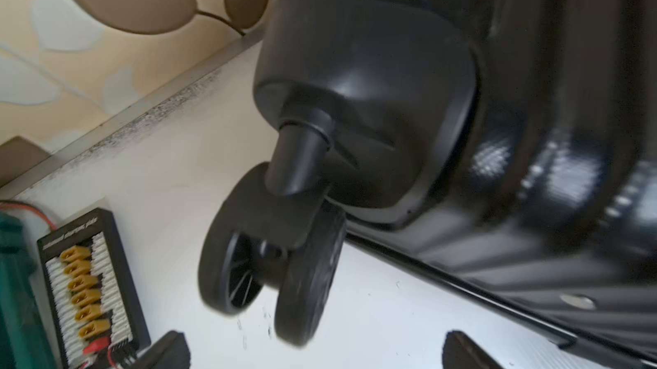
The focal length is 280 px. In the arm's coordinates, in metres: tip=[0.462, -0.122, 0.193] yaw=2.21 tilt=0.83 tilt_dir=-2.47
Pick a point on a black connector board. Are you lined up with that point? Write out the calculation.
Black connector board: at (91, 285)
Spot straight below the gripper: (315, 344)
Gap right in the picture ≈ -0.218 m
Gap up in the picture ≈ 0.026 m
Picture right, in the arm's axes = (cos(yaw), sin(yaw)) = (cos(2.21), sin(2.21)) = (-0.597, 0.803)
Picture up, in the arm's axes = (-sin(yaw), cos(yaw)) = (-0.803, -0.597)
Move = gap right · picture right + gap up · picture up = -0.218 · (-0.597, 0.803) + 0.026 · (-0.803, -0.597) = (0.109, -0.191) m
Target = tip + move = (0.462, -0.122) + (0.109, -0.191) = (0.571, -0.313) m
Length of the move = √(0.109² + (-0.191)²) = 0.220 m
Lined up (within 0.02 m)? 0.220 ≥ 0.02, so no
